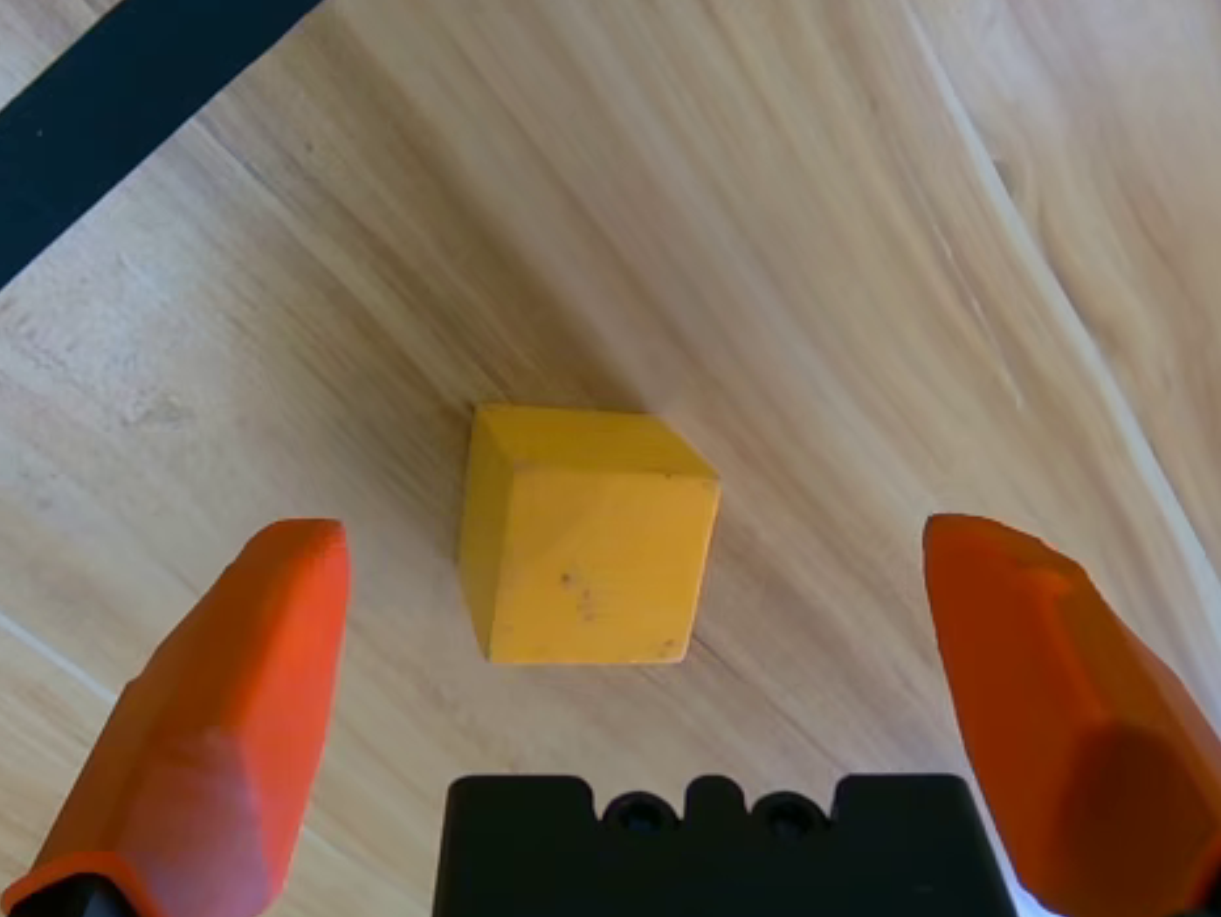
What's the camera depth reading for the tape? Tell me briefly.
Its depth is about 174 mm.
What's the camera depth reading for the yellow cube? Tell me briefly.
Its depth is about 187 mm.
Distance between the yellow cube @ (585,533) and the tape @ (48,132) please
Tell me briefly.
Around 116 mm.
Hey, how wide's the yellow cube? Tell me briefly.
It measures about 52 mm.
